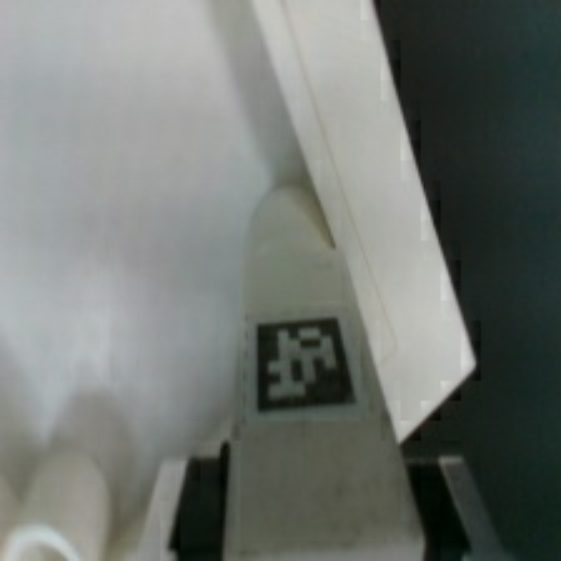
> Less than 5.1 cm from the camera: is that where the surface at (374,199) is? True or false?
False
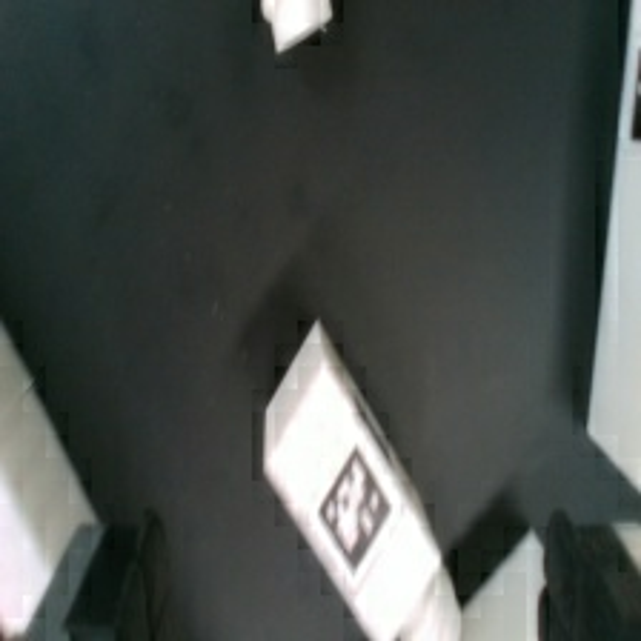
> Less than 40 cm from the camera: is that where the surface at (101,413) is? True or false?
True
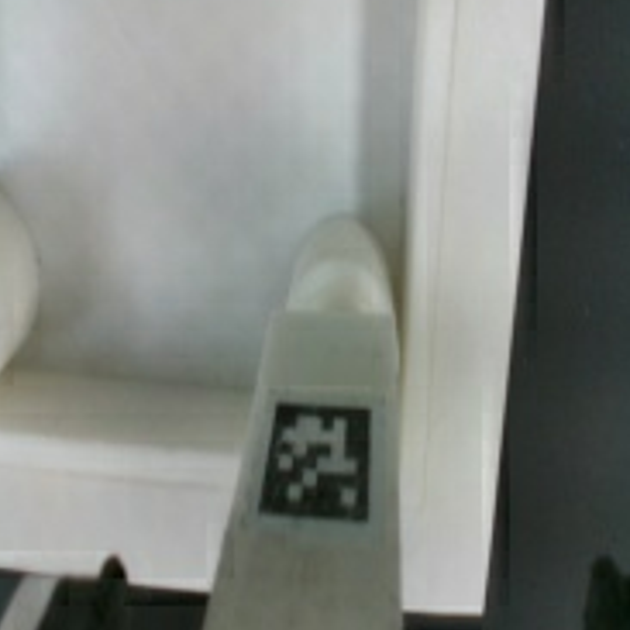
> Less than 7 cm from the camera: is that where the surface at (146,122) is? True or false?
False
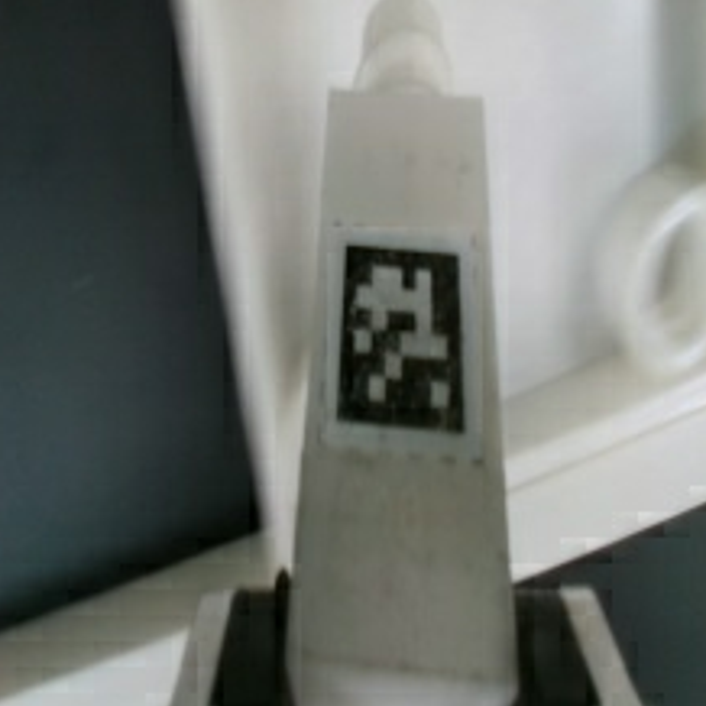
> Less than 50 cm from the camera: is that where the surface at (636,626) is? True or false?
True
